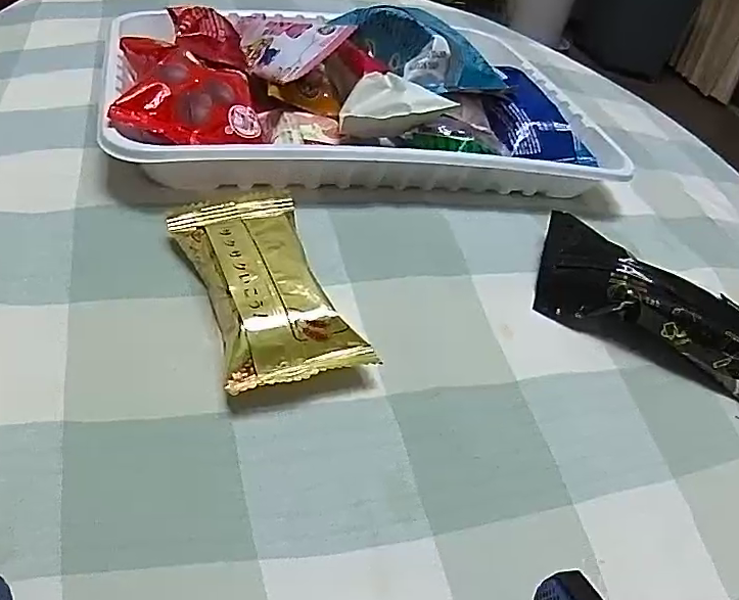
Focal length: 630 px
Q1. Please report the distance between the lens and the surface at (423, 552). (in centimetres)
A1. 19.5 centimetres

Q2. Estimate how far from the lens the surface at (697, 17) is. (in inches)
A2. 91.7 inches

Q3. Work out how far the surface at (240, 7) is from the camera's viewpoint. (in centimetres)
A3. 52.2 centimetres

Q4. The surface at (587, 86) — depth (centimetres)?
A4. 55.3 centimetres

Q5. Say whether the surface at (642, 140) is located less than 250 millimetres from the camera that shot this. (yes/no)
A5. no

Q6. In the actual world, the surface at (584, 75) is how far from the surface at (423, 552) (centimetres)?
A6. 53.0 centimetres

